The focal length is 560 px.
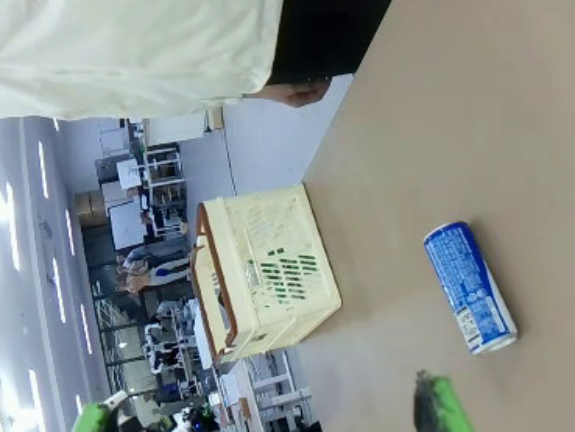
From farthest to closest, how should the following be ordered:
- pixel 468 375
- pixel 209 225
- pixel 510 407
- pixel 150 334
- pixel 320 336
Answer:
pixel 150 334
pixel 320 336
pixel 209 225
pixel 468 375
pixel 510 407

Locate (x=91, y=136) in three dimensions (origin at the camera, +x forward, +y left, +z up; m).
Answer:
(5.076, 1.866, 0.774)

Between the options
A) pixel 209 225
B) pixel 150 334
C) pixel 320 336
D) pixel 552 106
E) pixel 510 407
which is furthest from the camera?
pixel 150 334

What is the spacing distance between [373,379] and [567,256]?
54.3 centimetres

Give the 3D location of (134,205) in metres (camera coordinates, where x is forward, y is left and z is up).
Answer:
(5.070, 1.420, 0.110)

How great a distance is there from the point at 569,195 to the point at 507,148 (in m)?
0.087

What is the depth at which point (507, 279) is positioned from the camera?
0.536m

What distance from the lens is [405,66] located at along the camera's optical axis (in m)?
0.645

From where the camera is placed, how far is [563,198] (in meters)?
0.441

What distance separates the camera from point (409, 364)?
78.1cm

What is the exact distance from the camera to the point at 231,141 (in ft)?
15.180

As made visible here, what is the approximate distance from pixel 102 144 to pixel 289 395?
9.576 feet

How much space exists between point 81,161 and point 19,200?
0.700m

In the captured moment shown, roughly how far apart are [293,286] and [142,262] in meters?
4.233

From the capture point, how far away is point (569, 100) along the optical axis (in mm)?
412

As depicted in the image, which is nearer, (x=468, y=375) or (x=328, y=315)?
(x=468, y=375)

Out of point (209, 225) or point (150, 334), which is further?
point (150, 334)

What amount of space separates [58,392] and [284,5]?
4469 millimetres

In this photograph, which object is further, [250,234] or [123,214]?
[123,214]

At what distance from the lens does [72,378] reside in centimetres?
447.1

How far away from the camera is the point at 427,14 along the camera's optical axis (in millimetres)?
579

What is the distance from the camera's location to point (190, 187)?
5.218 m

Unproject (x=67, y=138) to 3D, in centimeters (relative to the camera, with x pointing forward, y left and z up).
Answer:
(499.4, 207.7, 75.9)
